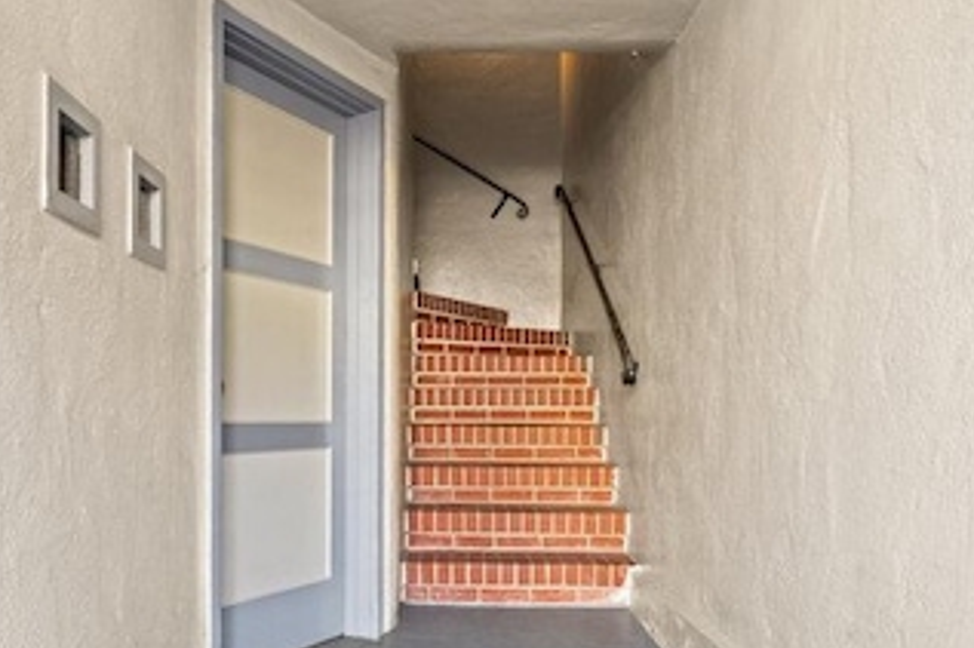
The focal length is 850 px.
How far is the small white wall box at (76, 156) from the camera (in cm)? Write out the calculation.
Endpoints: (45, 78), (98, 234)
Actual span ≈ 31.1 cm
Apparent span = √((98 - 45)² + (234 - 78)²) = 165 px
Distance from the camera = focal length · actual span / apparent span = 850 · 31.1 / 165 = 160.2 cm
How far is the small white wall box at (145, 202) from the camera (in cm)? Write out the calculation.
Endpoints: (147, 160), (147, 264)
Actual span ≈ 24.8 cm
Apparent span = 264 - 160 = 104 px
Distance from the camera = focal length · actual span / apparent span = 850 · 24.8 / 104 = 202.7 cm
